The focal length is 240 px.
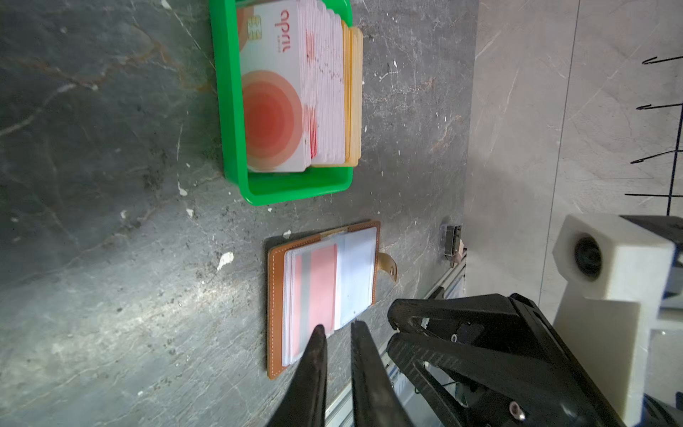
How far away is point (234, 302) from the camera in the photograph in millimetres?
173

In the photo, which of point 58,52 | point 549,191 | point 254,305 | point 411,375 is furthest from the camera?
point 549,191

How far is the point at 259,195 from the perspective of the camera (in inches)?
5.31

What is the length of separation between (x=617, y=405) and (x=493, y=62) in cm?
68.8

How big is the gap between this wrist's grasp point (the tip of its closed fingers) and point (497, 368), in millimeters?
85

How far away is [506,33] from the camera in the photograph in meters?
0.572

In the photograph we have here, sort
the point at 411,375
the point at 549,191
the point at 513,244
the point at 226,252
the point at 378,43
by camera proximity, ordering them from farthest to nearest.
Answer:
the point at 513,244 > the point at 549,191 > the point at 378,43 > the point at 226,252 > the point at 411,375

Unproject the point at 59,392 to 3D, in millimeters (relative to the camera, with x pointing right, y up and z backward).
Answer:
(-132, -84, -113)

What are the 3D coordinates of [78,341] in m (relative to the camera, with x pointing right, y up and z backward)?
(-0.127, -0.063, -0.115)

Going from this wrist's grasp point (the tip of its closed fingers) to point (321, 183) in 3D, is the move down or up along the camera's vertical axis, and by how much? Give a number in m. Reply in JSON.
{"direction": "up", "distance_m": 0.064}

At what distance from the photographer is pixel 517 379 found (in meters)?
0.112

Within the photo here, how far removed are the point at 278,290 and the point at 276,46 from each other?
0.519ft

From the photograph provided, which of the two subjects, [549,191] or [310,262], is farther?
[549,191]

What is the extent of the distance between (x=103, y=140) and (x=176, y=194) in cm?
3.9

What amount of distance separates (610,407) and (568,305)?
4.5cm

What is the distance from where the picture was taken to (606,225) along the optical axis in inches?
4.38

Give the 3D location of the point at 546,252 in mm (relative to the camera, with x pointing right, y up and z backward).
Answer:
(499, -114, -578)

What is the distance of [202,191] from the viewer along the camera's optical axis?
0.150m

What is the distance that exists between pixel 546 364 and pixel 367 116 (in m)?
0.237

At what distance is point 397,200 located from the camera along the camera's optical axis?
347 mm

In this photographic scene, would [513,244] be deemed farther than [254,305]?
Yes

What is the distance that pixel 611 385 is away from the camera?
4.41 inches

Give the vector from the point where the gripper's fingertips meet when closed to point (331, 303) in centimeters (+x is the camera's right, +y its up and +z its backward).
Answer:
(-0.9, -4.4, -14.5)

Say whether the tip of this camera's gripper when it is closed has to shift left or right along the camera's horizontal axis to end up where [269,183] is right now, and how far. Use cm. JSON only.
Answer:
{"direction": "left", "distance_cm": 4.5}

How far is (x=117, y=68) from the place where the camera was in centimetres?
11.6

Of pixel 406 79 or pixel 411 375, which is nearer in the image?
pixel 411 375

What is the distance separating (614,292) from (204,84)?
22.9 cm
